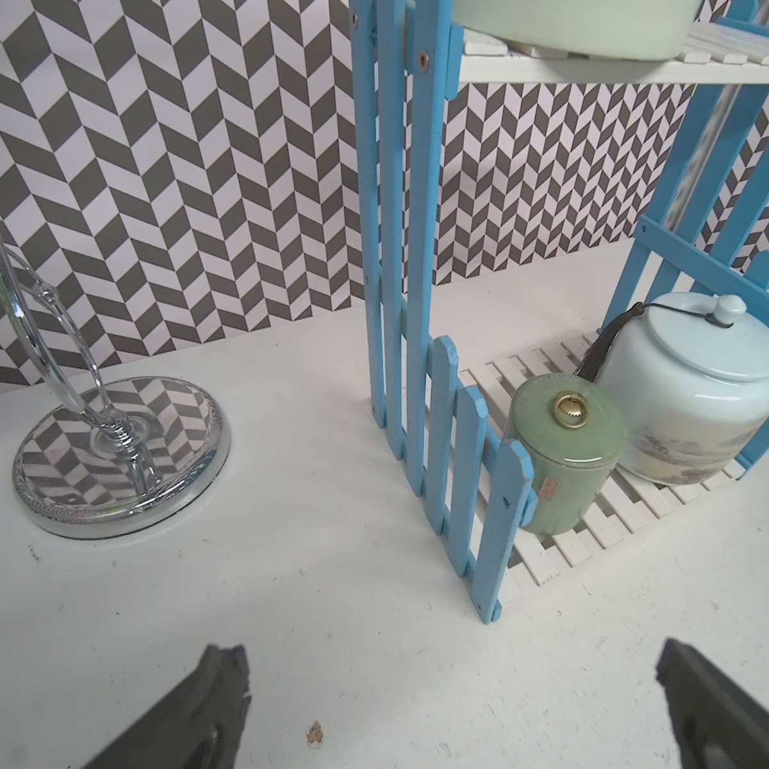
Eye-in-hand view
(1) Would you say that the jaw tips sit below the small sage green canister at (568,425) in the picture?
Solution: yes
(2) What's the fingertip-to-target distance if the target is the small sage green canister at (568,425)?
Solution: 21.9 centimetres
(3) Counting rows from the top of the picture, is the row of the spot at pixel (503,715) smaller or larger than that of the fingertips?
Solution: larger
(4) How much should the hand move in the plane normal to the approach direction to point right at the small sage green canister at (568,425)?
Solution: right by 9.1 centimetres and down by 5.0 centimetres
